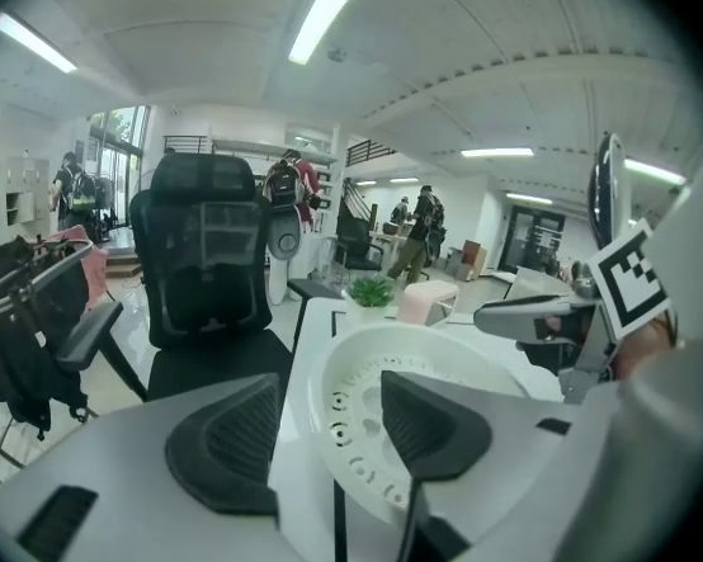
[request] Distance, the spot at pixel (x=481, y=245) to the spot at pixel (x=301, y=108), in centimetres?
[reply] 538.0 cm
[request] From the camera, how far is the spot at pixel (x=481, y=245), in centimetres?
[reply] 488.0 cm
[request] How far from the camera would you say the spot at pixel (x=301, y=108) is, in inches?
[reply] 97.1 in
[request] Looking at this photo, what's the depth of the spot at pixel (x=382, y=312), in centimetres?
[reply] 27.9 cm
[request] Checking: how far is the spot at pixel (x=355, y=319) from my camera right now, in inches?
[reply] 10.9 in
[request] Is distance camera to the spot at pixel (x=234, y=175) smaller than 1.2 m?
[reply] Yes
